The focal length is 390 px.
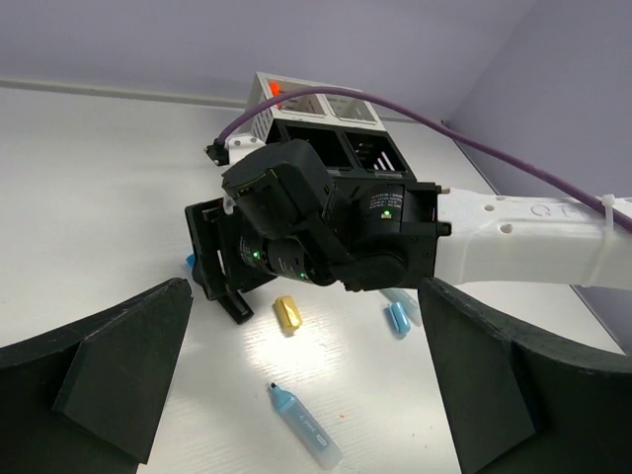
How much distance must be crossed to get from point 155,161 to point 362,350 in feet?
1.281

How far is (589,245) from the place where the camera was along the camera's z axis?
0.261 metres

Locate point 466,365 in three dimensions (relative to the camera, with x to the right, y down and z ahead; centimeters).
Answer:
(4.0, 3.4, 10.5)

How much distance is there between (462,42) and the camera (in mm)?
843

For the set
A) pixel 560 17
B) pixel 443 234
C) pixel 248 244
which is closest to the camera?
pixel 443 234

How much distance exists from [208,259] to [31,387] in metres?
0.323

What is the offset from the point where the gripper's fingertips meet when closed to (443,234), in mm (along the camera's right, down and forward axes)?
(93, -22, 121)

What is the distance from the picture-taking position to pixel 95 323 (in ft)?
0.321

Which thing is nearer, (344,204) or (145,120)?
(344,204)

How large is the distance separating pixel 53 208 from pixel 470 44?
2.844ft

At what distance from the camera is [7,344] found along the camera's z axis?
35.1cm

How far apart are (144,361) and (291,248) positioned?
0.650 feet

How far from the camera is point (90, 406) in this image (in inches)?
3.40

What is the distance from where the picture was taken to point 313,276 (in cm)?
31.0

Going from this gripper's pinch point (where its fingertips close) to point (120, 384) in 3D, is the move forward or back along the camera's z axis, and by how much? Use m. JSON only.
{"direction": "back", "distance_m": 0.050}

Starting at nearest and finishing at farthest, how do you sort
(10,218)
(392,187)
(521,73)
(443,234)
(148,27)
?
(443,234) → (392,187) → (10,218) → (148,27) → (521,73)

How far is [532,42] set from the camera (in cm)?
83.5

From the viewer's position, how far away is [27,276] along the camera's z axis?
15.42 inches

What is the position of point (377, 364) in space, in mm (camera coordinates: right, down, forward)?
(74, 154, 486)

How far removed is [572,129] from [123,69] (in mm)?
854

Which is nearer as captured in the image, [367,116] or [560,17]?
[367,116]

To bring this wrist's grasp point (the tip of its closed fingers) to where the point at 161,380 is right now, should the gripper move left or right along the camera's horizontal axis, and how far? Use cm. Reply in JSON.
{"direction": "left", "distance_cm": 4.5}

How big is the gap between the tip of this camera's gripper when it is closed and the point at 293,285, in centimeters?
36.5

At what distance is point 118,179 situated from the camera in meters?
0.510

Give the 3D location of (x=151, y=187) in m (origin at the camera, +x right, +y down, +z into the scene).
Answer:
(-0.227, -0.075, 0.522)

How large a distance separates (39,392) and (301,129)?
1.578 feet

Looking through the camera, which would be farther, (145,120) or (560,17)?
(560,17)
